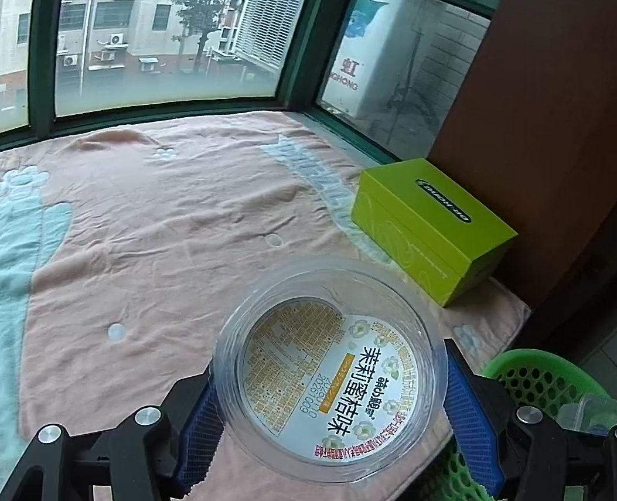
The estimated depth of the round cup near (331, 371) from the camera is 10.4 centimeters.
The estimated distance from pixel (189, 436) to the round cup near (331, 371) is 4.8 centimeters.
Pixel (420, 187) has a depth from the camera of 49.8 centimeters.
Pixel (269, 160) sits 64.4 centimeters from the camera.
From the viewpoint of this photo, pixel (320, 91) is 91.2 centimeters away.
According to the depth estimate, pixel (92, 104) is 59.0 centimeters from the camera.
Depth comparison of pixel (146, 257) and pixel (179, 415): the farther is pixel (146, 257).
